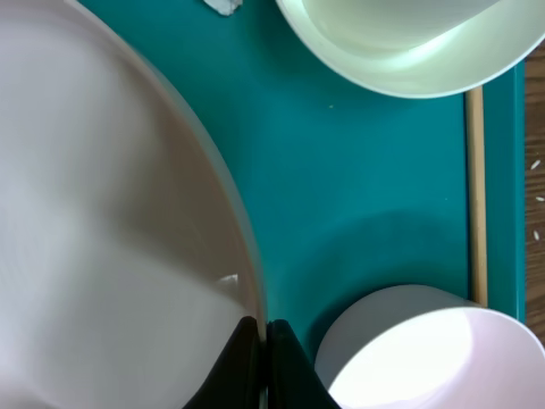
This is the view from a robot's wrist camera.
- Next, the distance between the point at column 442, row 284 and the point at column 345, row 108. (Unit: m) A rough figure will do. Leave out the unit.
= 0.12
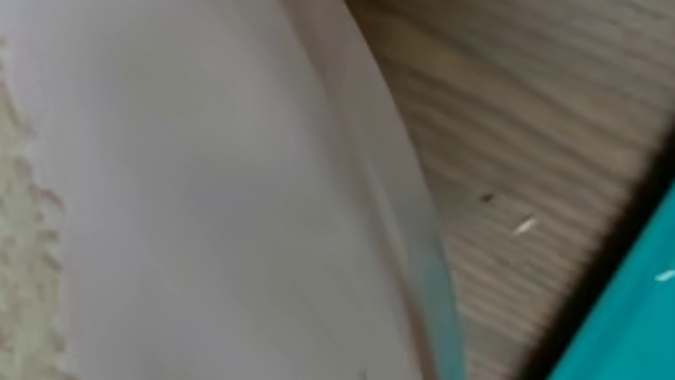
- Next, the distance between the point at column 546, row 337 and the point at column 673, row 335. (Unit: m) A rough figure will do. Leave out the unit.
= 0.04
